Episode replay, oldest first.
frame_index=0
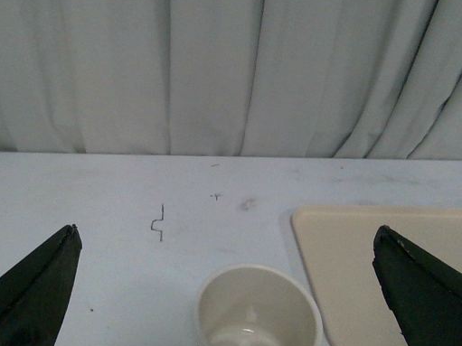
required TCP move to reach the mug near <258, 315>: right: 6.0 cm; down: 23.8 cm; forward: 14.2 cm
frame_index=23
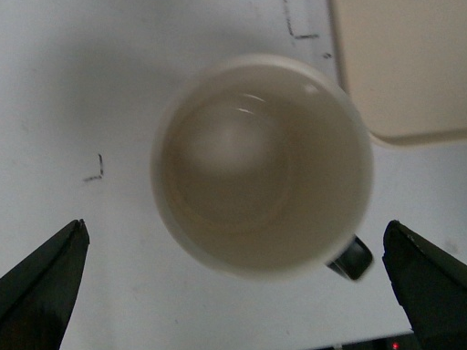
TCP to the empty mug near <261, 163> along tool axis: 12.2 cm
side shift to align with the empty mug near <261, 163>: right: 3.4 cm
